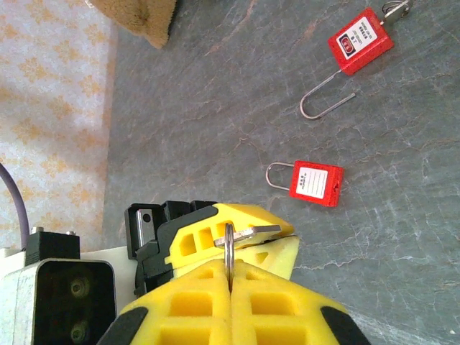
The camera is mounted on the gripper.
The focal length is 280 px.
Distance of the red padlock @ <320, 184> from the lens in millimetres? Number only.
269
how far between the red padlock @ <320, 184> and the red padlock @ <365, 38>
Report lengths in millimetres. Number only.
138
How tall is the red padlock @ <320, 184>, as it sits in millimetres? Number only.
21
